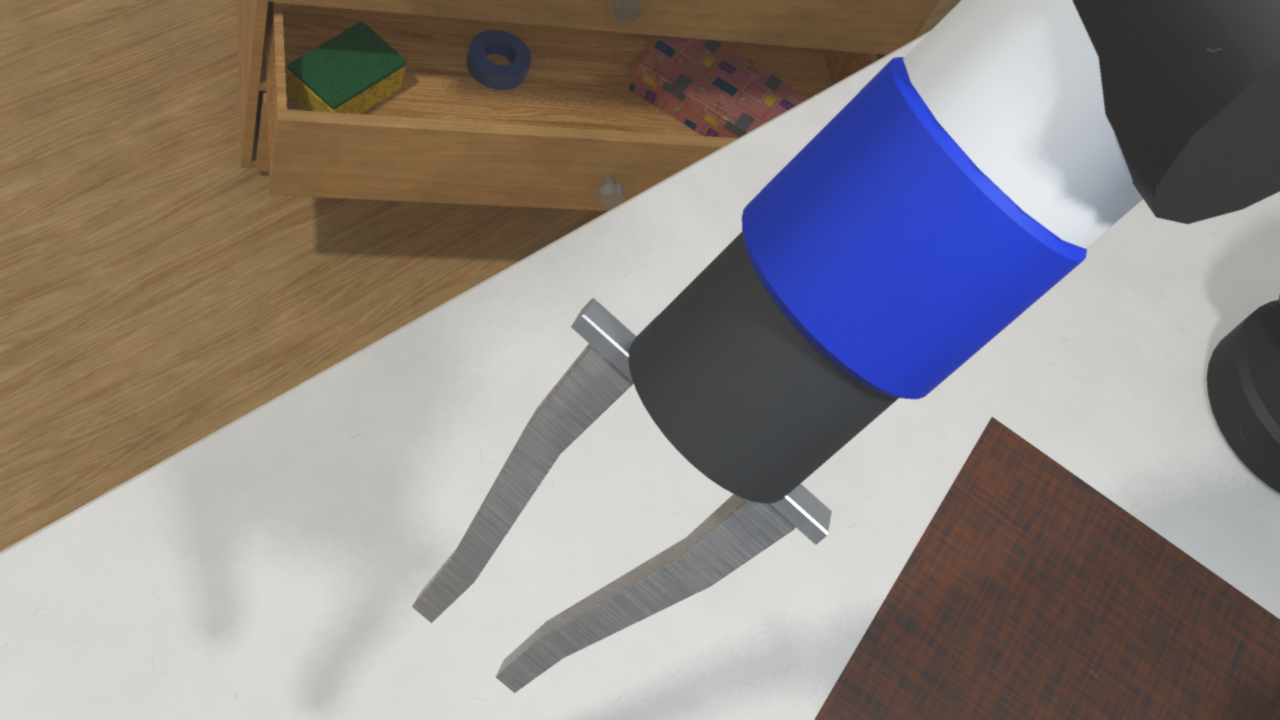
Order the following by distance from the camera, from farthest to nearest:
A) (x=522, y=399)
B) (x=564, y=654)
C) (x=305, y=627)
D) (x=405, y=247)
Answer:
1. (x=405, y=247)
2. (x=522, y=399)
3. (x=305, y=627)
4. (x=564, y=654)

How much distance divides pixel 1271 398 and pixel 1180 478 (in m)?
0.063

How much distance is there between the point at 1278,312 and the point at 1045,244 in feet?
1.672

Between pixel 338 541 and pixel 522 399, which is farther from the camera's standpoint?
pixel 522 399

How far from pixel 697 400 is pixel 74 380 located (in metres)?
1.084

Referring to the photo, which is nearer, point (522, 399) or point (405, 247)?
point (522, 399)

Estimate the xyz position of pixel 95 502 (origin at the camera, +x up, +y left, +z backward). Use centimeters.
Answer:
(-5.8, 22.3, -61.5)

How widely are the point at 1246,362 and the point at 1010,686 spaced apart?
23.5 centimetres

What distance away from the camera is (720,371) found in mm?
407

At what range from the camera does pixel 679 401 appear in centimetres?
41.4

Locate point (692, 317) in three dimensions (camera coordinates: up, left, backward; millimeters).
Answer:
(12, -15, -416)

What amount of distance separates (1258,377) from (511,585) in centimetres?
41.6

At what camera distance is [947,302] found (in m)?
0.381

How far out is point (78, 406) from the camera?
1.347 metres

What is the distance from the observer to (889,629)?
0.688 m

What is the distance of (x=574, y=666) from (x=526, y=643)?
14.7 cm

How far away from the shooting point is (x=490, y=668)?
2.054 ft

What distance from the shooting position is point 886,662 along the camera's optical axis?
26.73 inches

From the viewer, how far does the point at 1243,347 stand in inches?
31.47

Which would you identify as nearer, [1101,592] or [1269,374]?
[1101,592]

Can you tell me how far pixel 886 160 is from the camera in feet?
1.232

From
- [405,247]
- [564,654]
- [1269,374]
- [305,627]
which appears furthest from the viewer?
[405,247]

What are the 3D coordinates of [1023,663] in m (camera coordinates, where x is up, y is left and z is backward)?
(-0.141, -0.179, -0.699)
